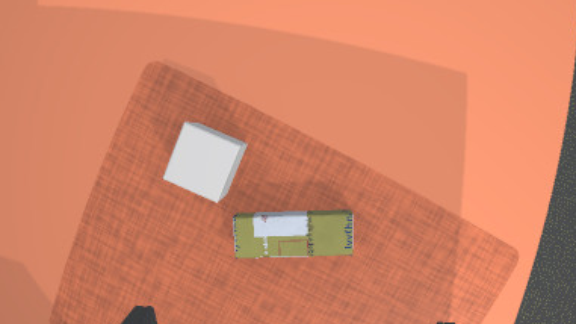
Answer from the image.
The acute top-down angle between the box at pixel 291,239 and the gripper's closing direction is 5°.
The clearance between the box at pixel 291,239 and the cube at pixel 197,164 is 0.016m.
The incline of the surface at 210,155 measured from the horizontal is 0°.
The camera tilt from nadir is 5°.
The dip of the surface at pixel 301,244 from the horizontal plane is 0°.
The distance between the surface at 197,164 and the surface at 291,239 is 0.088m.
